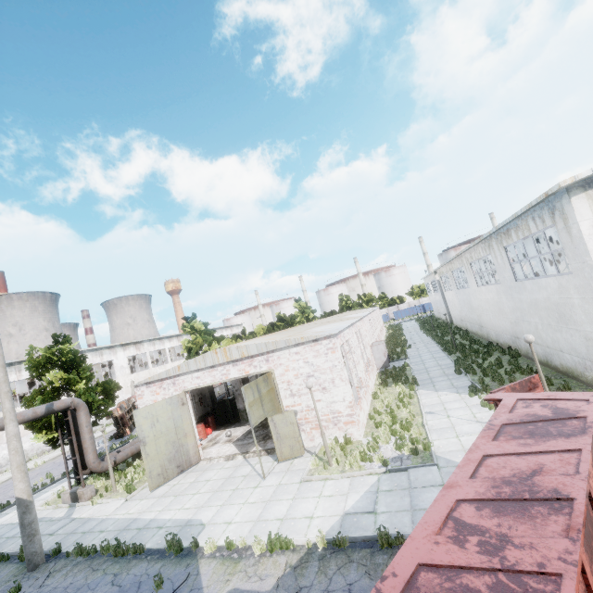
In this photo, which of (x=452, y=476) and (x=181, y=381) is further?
(x=181, y=381)

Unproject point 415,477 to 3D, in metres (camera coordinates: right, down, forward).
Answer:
(3.89, 5.91, 9.68)

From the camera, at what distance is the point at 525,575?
8.86 feet

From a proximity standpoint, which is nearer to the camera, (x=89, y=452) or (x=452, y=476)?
(x=452, y=476)

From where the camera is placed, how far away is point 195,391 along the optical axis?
22094 mm

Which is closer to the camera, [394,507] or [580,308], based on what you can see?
[394,507]

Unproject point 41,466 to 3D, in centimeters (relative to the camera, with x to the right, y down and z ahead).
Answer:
(-2217, 1477, 2575)

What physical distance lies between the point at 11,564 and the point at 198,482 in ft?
22.8

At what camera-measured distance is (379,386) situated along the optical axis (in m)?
20.6

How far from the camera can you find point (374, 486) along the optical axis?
9883 millimetres

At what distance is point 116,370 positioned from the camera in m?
40.2

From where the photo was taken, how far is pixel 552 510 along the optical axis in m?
3.30

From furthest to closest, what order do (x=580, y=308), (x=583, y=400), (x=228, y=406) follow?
(x=228, y=406) → (x=580, y=308) → (x=583, y=400)

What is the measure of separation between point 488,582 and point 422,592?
24.1 inches

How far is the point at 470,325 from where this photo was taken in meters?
31.2

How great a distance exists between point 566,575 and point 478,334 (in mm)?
30388

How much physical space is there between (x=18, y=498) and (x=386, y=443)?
13873mm

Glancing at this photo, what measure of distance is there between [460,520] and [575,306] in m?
12.7

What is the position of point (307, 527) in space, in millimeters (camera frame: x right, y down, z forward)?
(317, 6883, 8828)

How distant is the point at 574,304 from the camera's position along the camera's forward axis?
11969 mm

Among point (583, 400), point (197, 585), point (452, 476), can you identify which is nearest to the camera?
point (452, 476)

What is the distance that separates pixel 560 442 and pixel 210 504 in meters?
11.9

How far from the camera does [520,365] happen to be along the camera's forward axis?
55.9 ft
